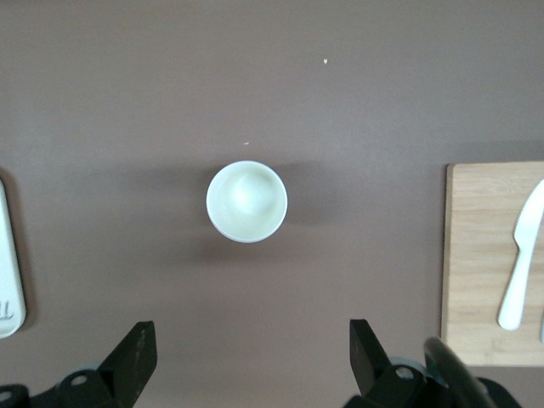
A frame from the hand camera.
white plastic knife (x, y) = (x=520, y=272)
